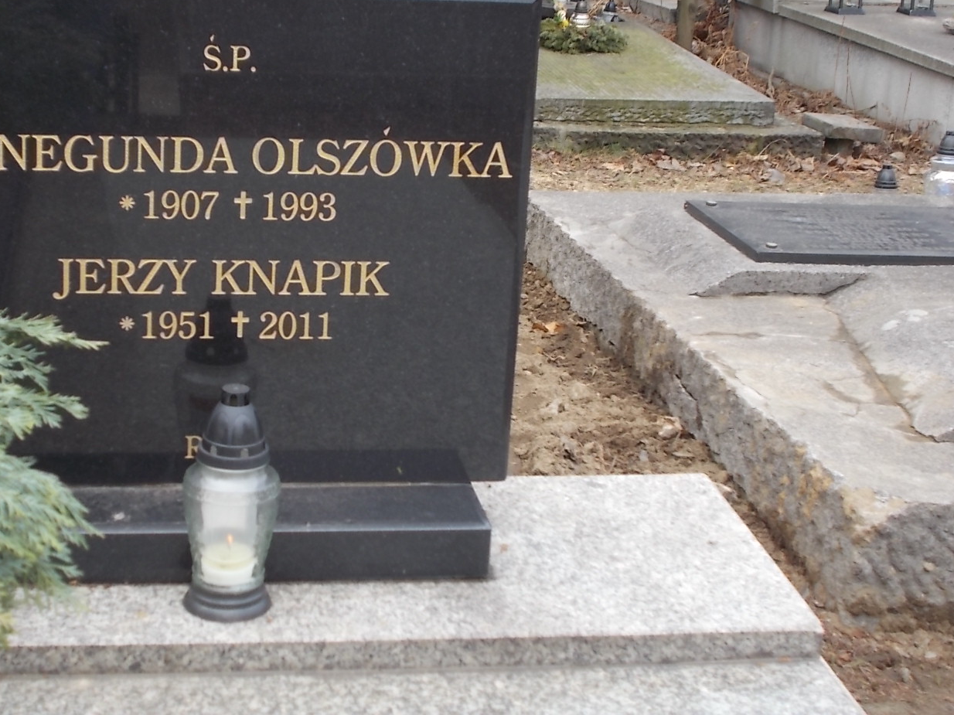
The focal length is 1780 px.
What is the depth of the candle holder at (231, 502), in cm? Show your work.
Endpoints: (230, 383), (230, 622)
Real size ≈ 28.3 cm
Apparent size = 622 - 383 = 239 px
Distance from the camera = focal length * real size / apparent size = 1780 * 28.3 / 239 = 210.8 cm
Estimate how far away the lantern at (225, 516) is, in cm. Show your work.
Endpoints: (230, 383), (230, 622)
Real size ≈ 28.3 cm
Apparent size = 622 - 383 = 239 px
Distance from the camera = focal length * real size / apparent size = 1780 * 28.3 / 239 = 210.8 cm
